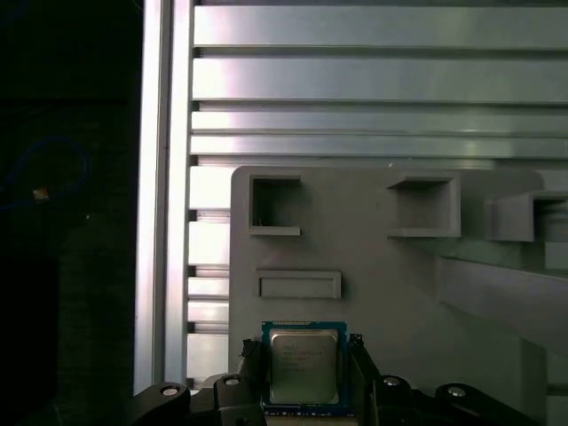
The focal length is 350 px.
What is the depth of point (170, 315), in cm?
25.1
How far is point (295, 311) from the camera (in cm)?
24.1
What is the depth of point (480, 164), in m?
0.251
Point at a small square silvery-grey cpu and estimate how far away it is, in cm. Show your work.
Pixel: (304, 354)
Opposite edges: (304, 330), (304, 403)
Size in the image = 403 - 330 = 73 px
Real size: about 3.1 cm
Distance from the camera = focal length * real size / size in the image = 350 * 3.1 / 73 = 14.9 cm
